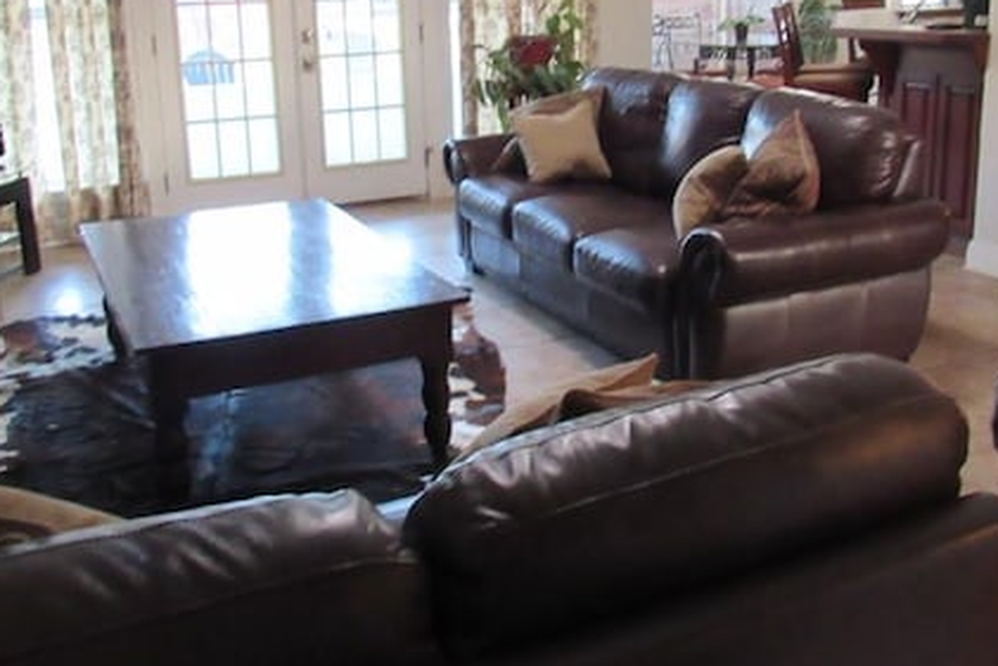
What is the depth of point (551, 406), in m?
1.389
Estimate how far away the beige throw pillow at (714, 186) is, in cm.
347.7
